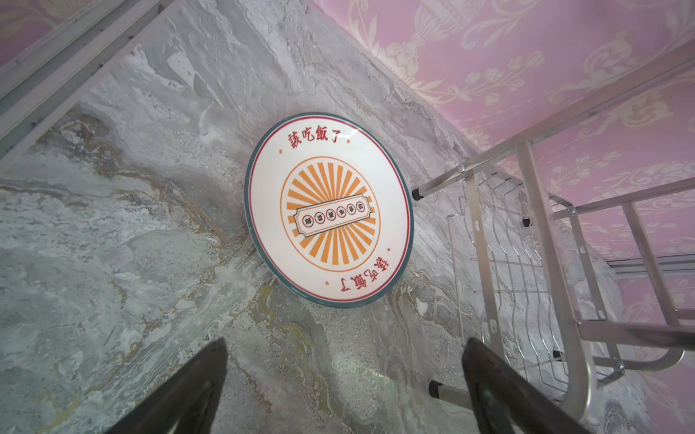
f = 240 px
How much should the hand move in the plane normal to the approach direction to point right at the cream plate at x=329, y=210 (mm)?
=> 17 millimetres left, 31 millimetres down.
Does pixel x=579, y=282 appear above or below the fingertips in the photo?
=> Above.
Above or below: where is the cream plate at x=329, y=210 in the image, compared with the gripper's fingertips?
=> Above.
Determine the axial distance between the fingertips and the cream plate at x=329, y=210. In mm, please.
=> Roughly 180 millimetres.
